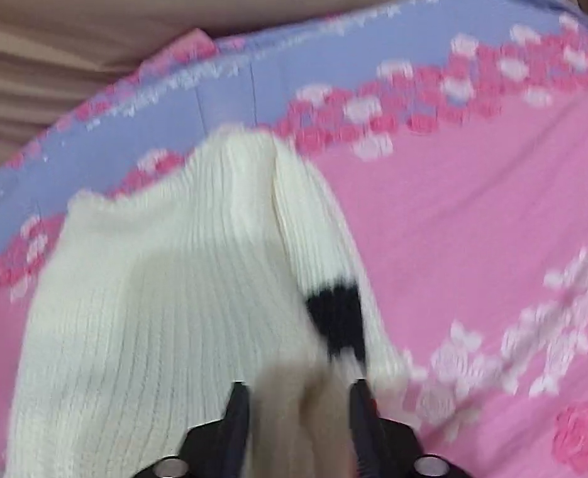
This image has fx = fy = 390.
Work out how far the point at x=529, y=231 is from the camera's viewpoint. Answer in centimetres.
~23.6 cm
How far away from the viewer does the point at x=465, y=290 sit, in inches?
~8.7 in
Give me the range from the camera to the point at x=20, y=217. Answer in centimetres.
~44.6 cm
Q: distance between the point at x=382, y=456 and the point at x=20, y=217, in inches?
~21.7 in
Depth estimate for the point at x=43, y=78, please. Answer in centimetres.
~50.8 cm
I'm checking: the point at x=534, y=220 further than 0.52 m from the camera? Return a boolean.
False
